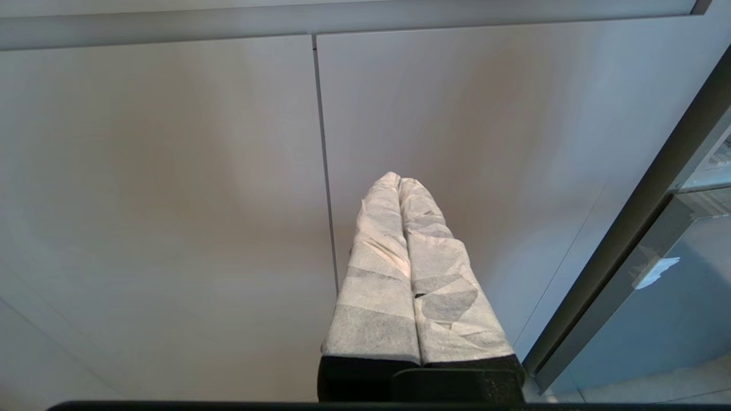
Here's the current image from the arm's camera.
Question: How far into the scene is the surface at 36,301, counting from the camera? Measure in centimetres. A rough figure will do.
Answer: 58 centimeters

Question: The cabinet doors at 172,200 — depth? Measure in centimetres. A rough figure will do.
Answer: 47 centimeters

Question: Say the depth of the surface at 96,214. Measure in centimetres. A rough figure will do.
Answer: 47 centimeters

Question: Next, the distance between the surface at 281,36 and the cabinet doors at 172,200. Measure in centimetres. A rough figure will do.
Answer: 25 centimeters

